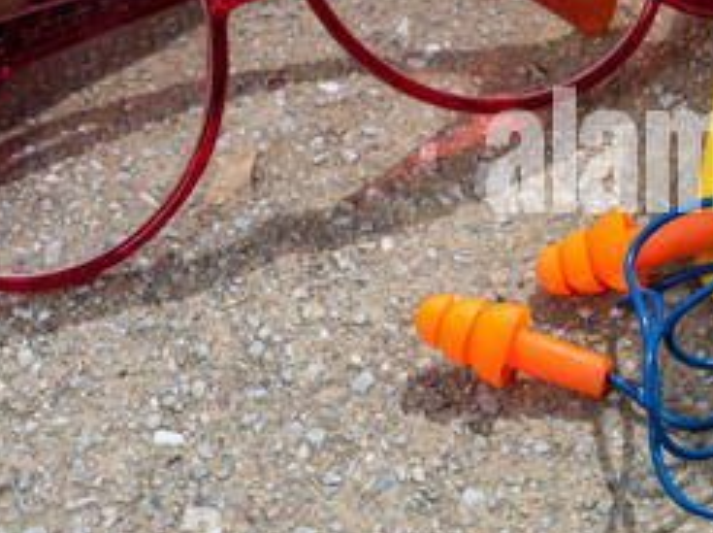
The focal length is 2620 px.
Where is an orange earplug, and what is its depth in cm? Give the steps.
Location: (507, 345)
Endpoints: (417, 313), (606, 377)
Size in pixels = √((606 − 417)² + (377 − 313)²) = 200 px
Real size ≈ 2.8 cm
Depth = focal length × real size ÷ size in pixels = 2620 × 2.8 ÷ 200 = 36.7 cm
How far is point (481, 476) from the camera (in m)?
0.36
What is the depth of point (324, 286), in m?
0.39
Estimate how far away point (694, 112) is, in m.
0.40
